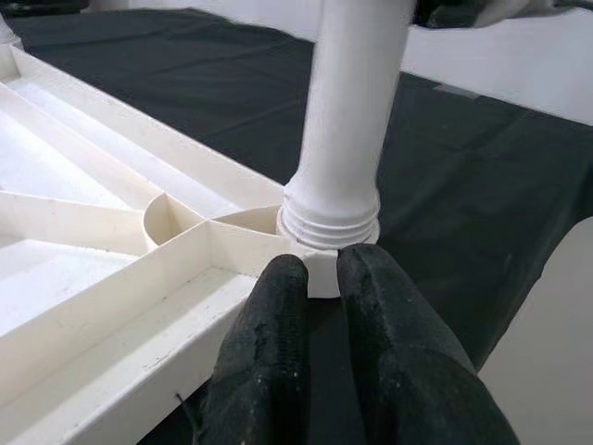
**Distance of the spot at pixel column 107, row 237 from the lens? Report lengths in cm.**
23.7 centimetres

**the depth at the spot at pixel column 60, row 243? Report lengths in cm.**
24.4 centimetres

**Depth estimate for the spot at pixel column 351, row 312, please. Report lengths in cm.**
7.9 centimetres

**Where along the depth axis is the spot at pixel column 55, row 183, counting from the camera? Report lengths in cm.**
29.3 centimetres

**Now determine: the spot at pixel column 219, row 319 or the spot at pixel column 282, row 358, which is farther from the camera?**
the spot at pixel column 219, row 319

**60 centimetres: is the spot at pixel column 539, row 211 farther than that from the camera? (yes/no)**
no

